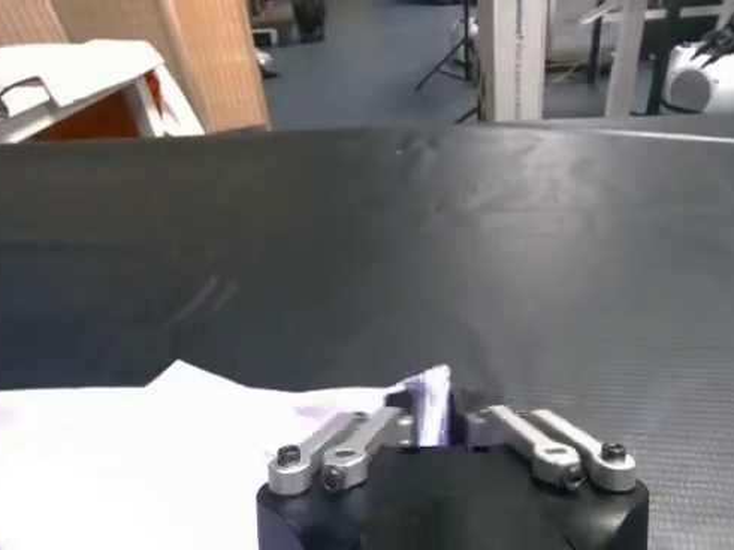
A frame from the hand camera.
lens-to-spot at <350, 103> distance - 308 cm
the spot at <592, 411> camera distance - 21 cm
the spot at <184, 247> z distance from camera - 37 cm
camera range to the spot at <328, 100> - 318 cm
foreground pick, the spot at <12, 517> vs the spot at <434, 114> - the spot at <12, 517>
